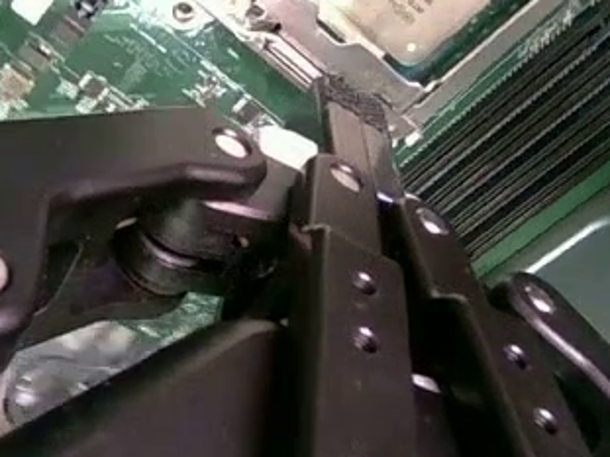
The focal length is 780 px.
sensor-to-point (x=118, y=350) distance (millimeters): 272
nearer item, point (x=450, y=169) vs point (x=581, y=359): point (x=581, y=359)
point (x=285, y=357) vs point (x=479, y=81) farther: point (x=479, y=81)
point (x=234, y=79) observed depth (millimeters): 198
